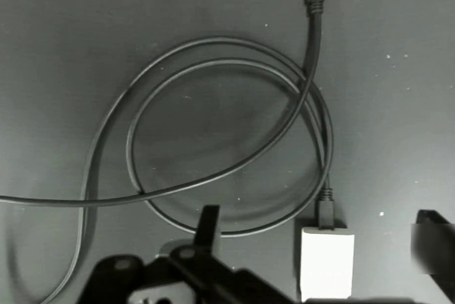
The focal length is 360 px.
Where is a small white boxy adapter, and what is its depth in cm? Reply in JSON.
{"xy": [327, 248], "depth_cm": 27.4}
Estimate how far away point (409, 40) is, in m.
0.271
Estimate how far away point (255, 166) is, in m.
0.292
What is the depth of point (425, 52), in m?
0.272
